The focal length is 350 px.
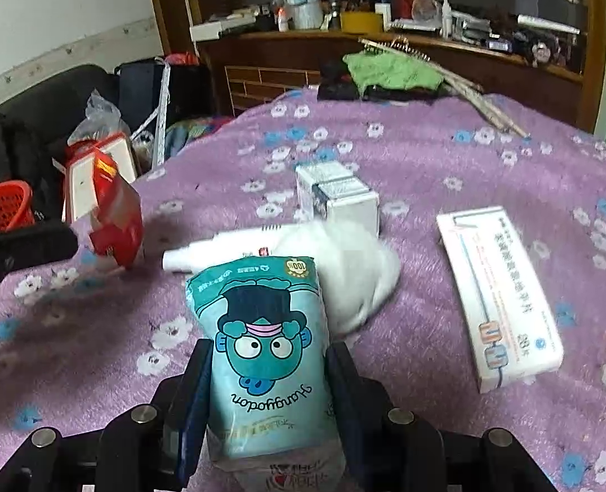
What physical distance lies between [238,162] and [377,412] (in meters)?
0.316

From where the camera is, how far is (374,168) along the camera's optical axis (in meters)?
0.324

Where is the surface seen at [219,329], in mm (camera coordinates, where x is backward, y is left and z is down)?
(-107, 27, 27)

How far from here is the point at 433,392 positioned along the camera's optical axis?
0.503 ft

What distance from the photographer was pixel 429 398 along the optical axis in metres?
0.152

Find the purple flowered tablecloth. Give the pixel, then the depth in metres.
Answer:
(438, 405), 0.148 metres

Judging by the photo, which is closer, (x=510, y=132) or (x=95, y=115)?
(x=510, y=132)

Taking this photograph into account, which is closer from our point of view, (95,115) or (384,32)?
(384,32)

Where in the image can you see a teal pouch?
(266, 321)

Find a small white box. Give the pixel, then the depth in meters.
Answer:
[339,201], 0.215 meters

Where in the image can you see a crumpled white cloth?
[358,277]

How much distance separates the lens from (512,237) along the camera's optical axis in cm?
18.8

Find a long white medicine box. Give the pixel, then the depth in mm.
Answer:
[498,299], 167 mm

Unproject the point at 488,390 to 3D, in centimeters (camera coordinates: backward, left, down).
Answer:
(-14.9, -9.9, 7.3)

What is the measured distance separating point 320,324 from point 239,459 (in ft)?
0.176

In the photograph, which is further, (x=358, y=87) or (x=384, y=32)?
(x=384, y=32)

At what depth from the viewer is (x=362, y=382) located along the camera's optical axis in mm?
95

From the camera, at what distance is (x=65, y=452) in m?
0.058

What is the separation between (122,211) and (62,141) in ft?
3.616

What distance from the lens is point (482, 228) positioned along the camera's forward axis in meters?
0.198

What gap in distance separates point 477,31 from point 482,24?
0.026 meters

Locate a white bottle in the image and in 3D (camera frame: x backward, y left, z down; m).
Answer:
(218, 252), at (-0.214, 0.053, 0.004)

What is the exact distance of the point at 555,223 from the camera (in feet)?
0.827
